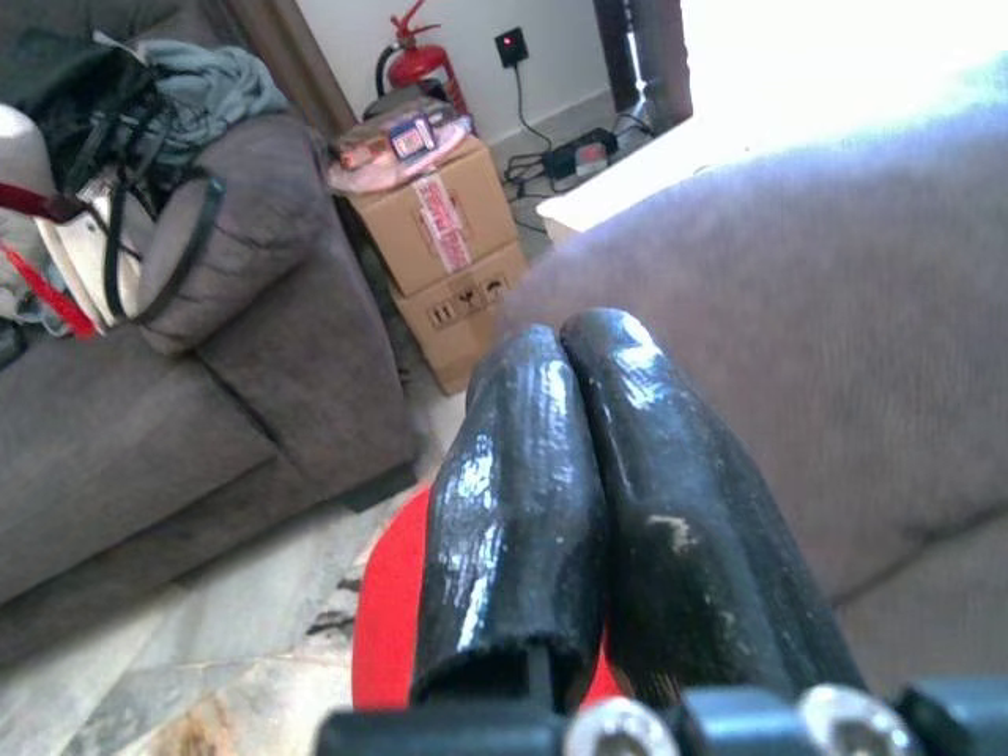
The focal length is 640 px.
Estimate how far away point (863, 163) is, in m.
0.373
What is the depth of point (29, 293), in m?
0.949
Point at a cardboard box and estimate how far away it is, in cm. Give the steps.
Position in the image: (443, 221)
Endpoints: (379, 247), (500, 184)
Size in the image = sqrt((500 - 379)^2 + (247 - 184)^2) = 136 px
Real size: about 22.1 cm
Distance from the camera = focal length * real size / size in the image = 640 * 22.1 / 136 = 104.0 cm
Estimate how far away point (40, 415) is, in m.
0.842
